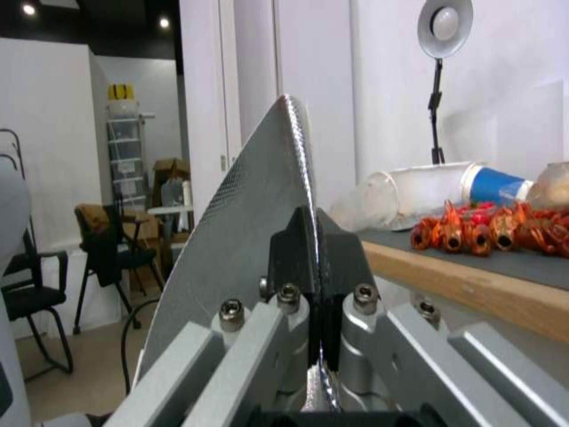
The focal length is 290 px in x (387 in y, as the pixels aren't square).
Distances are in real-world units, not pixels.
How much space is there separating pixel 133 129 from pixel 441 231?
3.94m

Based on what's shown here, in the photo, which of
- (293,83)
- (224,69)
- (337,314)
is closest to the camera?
(337,314)

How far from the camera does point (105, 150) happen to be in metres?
3.33

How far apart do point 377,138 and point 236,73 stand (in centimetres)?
69.5

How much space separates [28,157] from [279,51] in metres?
2.87

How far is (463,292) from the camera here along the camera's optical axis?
285 mm

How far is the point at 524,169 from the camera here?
779mm

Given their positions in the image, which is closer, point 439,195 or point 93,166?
point 439,195

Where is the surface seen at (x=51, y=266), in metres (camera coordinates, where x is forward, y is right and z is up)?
(2.087, -1.710, -0.285)

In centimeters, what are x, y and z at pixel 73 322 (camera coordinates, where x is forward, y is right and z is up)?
(221.9, -164.7, -63.1)

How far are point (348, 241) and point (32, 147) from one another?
3.70m

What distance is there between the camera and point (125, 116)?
355.3 cm

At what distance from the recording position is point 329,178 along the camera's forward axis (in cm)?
144.4

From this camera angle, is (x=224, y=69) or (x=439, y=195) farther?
(x=224, y=69)

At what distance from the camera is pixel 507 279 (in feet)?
0.90

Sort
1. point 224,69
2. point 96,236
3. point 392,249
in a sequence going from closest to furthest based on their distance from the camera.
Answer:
point 392,249 < point 224,69 < point 96,236

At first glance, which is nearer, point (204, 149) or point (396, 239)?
point (396, 239)

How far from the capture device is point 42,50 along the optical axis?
2.84 metres

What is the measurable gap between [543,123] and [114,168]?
3.90 meters

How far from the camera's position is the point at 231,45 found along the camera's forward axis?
1.14 m

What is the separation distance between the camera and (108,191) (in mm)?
3314

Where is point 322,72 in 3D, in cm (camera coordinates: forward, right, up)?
(141.1, 17.9, 52.3)

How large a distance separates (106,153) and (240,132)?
294.1 centimetres
